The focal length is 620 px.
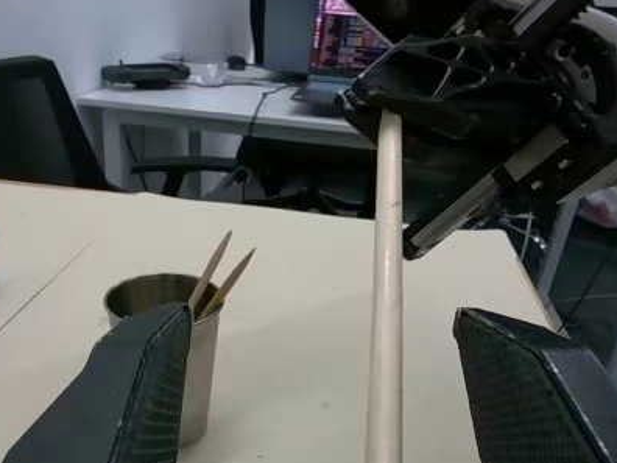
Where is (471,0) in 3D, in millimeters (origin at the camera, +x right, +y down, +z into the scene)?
(57, -81, 227)

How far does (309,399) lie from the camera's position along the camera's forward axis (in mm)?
384

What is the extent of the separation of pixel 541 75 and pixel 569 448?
0.15 m

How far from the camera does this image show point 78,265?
1.778ft

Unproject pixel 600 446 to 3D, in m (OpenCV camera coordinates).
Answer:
(0.030, 0.022, 0.063)

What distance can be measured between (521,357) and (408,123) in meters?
0.09

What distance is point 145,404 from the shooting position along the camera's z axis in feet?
0.23

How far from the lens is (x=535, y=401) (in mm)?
74

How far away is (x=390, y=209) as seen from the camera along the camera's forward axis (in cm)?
12.5

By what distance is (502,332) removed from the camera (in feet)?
0.28

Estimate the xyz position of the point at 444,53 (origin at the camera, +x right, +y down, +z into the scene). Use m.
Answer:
(0.036, -0.047, 0.171)

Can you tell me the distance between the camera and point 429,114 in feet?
0.52

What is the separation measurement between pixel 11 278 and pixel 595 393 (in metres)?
0.52

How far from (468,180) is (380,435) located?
5.74 inches

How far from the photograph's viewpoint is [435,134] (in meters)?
0.17

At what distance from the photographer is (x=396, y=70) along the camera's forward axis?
160mm

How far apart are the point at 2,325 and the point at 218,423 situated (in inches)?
7.67
